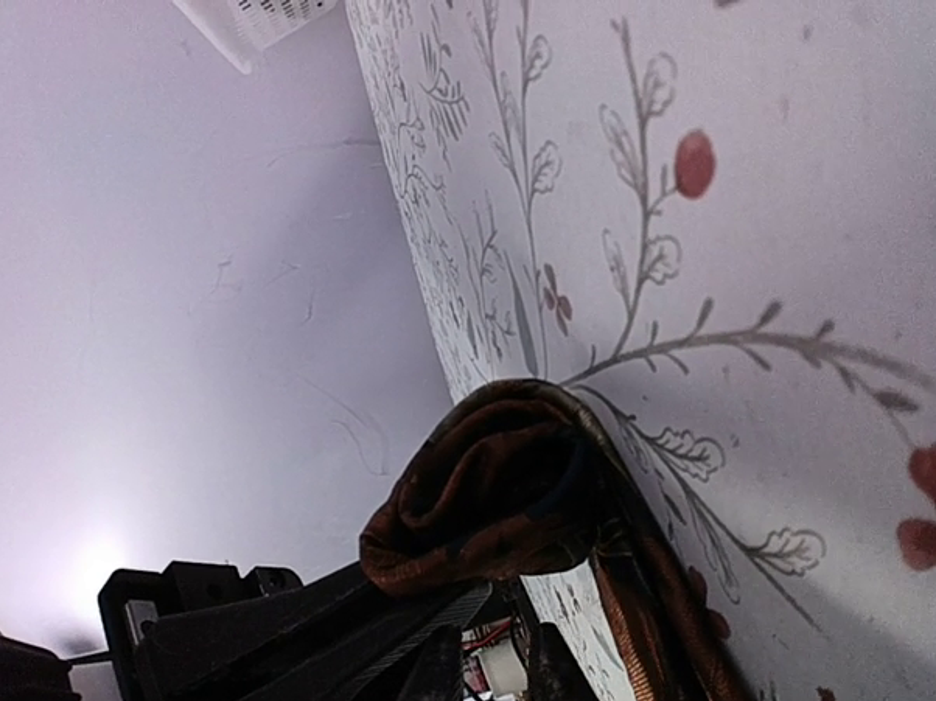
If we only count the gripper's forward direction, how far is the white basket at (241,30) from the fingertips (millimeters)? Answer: 347
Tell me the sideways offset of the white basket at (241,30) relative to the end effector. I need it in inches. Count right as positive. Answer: -7.6
